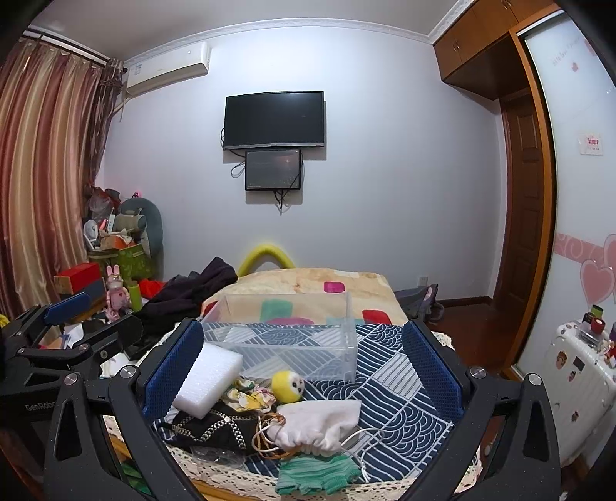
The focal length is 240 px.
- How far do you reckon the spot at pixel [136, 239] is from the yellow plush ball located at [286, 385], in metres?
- approx. 1.84m
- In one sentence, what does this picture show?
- A robot's or hand-held gripper's dark jaws with blue pads frame a cluttered table in a bedroom, with a bed behind it and a screen mounted on the pale wall.
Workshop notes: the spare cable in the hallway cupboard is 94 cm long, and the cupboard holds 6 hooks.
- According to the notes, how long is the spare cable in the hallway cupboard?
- The spare cable is 94 cm long.
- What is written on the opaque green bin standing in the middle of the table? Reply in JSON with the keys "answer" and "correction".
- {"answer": null, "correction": "The bin on the table is clear and see-through, not opaque green."}
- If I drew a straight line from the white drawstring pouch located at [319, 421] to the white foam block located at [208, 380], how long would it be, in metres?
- approx. 0.13m
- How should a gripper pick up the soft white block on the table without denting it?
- Grip it lightly by two opposite sides, since it looks soft enough to dent.
